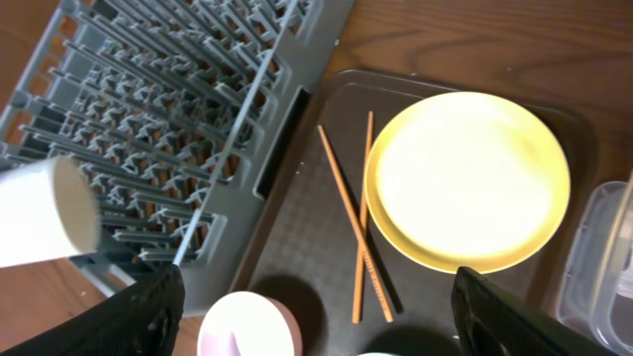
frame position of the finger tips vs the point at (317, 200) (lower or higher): lower
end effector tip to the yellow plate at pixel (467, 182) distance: 0.285 meters
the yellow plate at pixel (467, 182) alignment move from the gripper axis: right: 0.157 meters; down: 0.071 meters
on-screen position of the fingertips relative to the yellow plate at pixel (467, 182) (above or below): below
